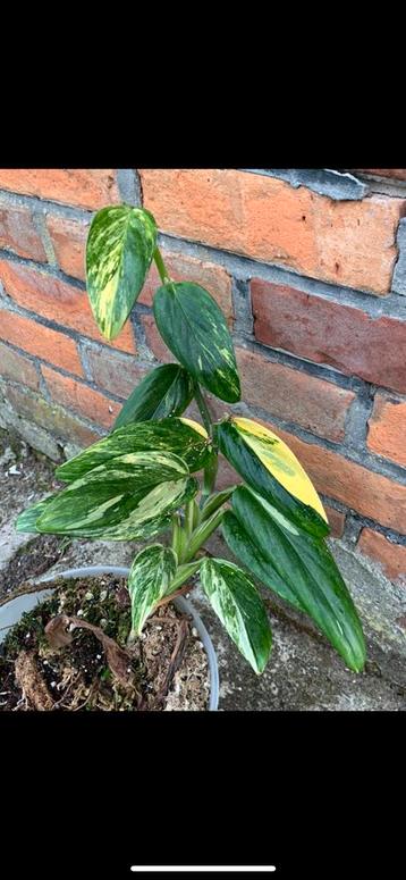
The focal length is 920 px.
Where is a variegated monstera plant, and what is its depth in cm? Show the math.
Location: (184, 450)
Edge pixels: (95, 215), (265, 661)
Size in pixels = √((265 − 95)² + (661 − 215)²) = 477 px
Real size ≈ 41.1 cm
Depth = focal length × real size / size in pixels = 920 × 41.1 / 477 = 79.3 cm
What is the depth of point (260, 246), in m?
0.872
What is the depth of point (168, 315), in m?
0.784
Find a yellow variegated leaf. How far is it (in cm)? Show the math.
Location: (272, 472)
Edge pixels: (225, 420), (328, 533)
Size in pixels = √((328 − 225)² + (533 − 420)²) = 153 px
Real size ≈ 13.3 cm
Depth = focal length × real size / size in pixels = 920 × 13.3 / 153 = 80.0 cm
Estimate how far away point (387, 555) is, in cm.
102.0
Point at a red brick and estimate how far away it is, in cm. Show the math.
Location: (294, 395)
Edge pixels: (238, 366), (345, 420)
Size in pixels = √((345 − 238)² + (420 − 366)²) = 120 px
Real size ≈ 12.5 cm
Depth = focal length × real size / size in pixels = 920 × 12.5 / 120 = 95.8 cm
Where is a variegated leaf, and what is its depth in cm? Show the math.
Location: (296, 570)
Edge pixels: (233, 495), (364, 661)
Size in pixels = √((364 − 233)² + (661 − 495)²) = 211 px
Real size ≈ 18.3 cm
Depth = focal length × real size / size in pixels = 920 × 18.3 / 211 = 79.8 cm
